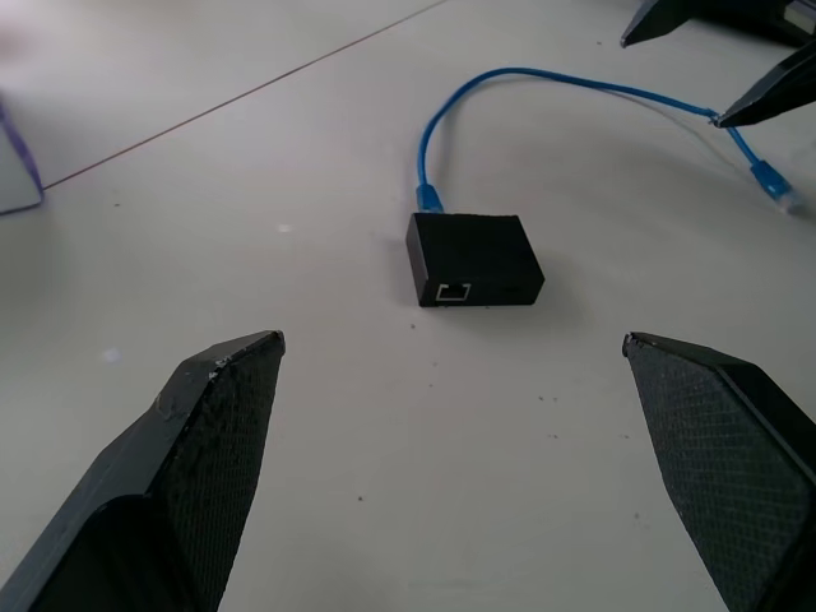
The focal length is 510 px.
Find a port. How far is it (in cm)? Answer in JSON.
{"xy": [457, 292], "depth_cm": 21.1}
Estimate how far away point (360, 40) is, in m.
0.381
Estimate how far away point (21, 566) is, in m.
0.053
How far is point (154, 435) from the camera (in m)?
0.062
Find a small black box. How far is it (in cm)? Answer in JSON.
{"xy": [472, 260], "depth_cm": 21.5}
